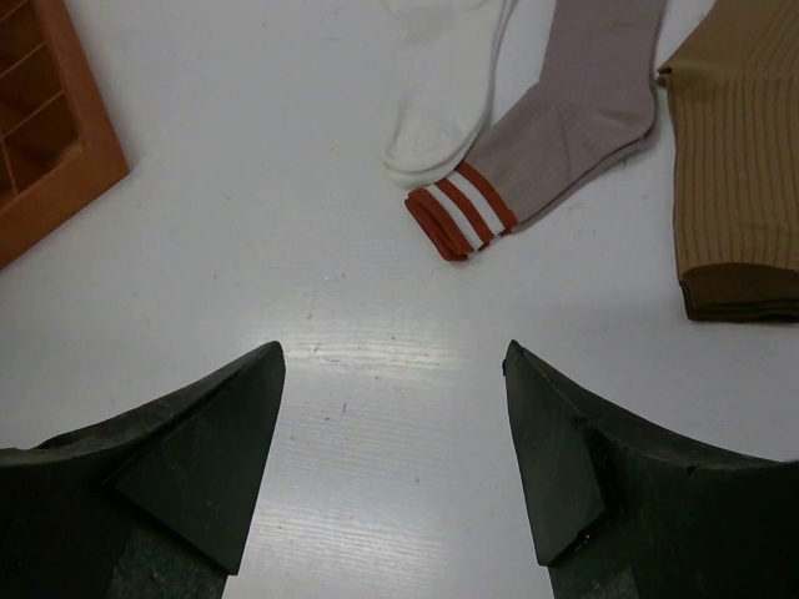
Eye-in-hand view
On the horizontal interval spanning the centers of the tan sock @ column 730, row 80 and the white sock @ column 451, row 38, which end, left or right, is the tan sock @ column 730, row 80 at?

right

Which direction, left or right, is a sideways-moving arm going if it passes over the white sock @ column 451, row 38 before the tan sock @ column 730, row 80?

right

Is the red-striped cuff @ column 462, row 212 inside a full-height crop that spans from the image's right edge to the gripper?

yes

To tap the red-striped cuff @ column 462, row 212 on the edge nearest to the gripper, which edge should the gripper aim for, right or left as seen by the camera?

left

